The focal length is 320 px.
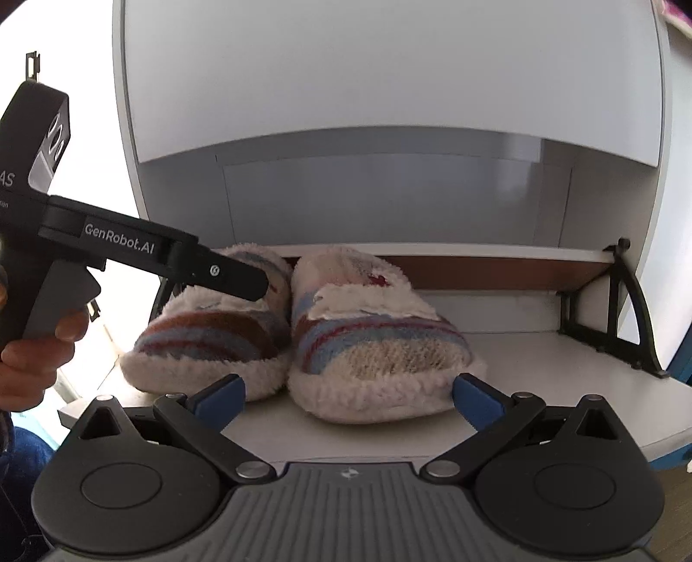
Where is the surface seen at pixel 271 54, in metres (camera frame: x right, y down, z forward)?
(-0.056, -0.172, 0.178)

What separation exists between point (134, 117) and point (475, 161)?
1.229 ft

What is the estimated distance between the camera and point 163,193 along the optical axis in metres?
0.297

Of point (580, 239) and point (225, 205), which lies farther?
point (225, 205)

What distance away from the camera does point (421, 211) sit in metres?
0.404

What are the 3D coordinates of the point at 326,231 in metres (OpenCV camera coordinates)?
(-0.033, -0.087, 0.443)

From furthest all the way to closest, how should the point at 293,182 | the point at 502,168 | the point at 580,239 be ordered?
1. the point at 293,182
2. the point at 502,168
3. the point at 580,239

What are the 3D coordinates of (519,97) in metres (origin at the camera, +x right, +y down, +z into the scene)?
(0.120, -0.139, 0.173)

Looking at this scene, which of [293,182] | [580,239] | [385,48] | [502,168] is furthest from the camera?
[293,182]

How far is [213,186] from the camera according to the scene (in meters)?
0.403

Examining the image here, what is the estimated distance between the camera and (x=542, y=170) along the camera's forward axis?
1.100 feet

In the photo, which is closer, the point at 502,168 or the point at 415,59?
the point at 415,59

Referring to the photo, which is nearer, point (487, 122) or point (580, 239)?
point (487, 122)

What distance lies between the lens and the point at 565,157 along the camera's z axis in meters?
0.313

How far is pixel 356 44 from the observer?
170 mm

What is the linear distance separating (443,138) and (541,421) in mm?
351

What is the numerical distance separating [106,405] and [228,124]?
216mm

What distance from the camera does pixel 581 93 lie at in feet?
0.516

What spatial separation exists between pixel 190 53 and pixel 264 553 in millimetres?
292

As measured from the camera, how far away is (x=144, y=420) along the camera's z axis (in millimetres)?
75

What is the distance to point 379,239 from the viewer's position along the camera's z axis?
43.7cm

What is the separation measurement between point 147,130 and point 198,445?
276mm

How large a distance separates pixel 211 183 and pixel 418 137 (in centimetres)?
28.0
